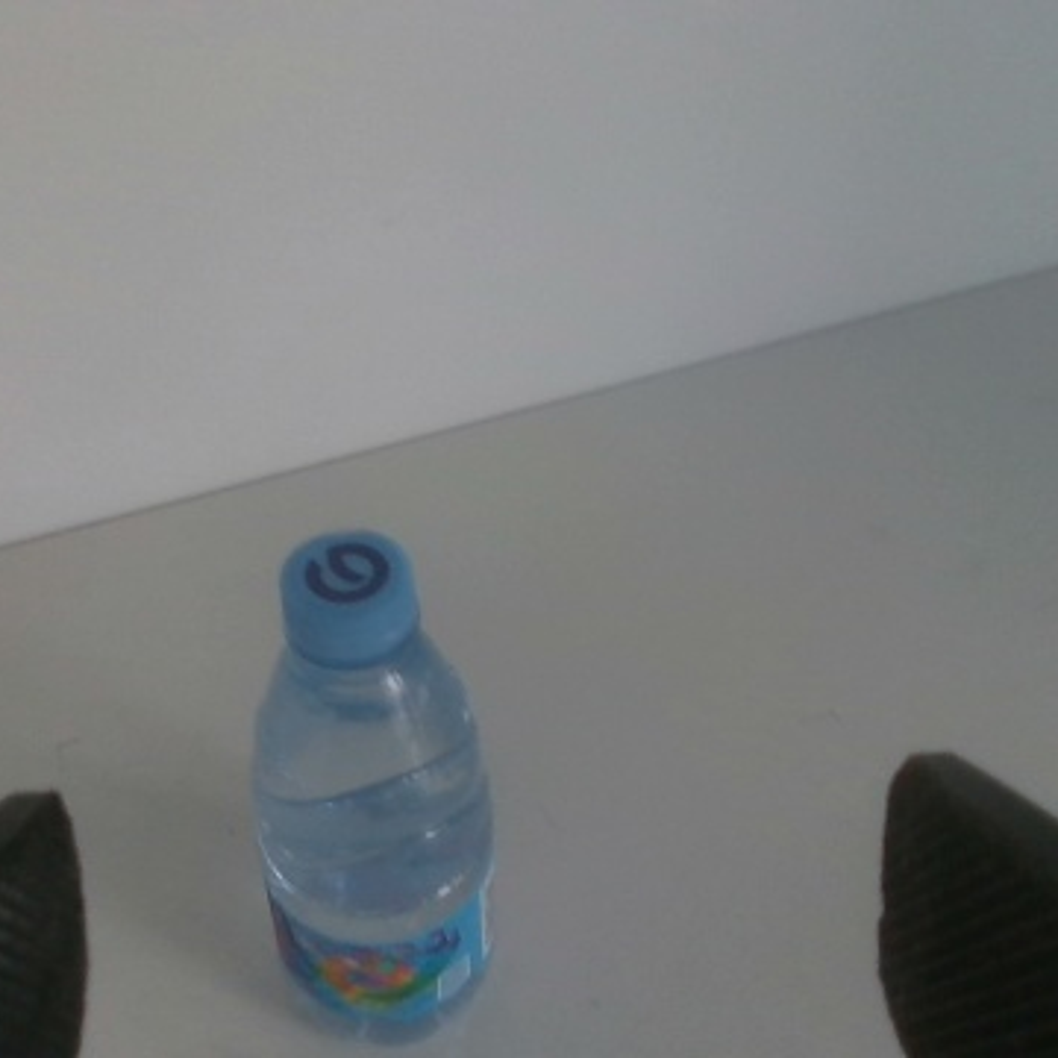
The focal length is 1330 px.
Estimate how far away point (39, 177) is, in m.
0.47
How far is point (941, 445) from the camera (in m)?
0.60
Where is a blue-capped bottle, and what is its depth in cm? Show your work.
Position in the image: (374, 824)
Endpoints: (254, 799), (484, 771)
Size in the image = sqrt((484 - 254)^2 + (799 - 771)^2) = 232 px
Actual size ≈ 5.9 cm
Distance from the camera = focal length * actual size / size in the image = 1330 * 5.9 / 232 = 33.8 cm
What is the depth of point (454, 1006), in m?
0.39
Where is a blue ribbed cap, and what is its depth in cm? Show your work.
Position in the image: (348, 589)
Endpoints: (283, 599), (415, 599)
Size in the image = 415 - 283 = 132 px
Actual size ≈ 3.0 cm
Distance from the camera = focal length * actual size / size in the image = 1330 * 3.0 / 132 = 30.2 cm
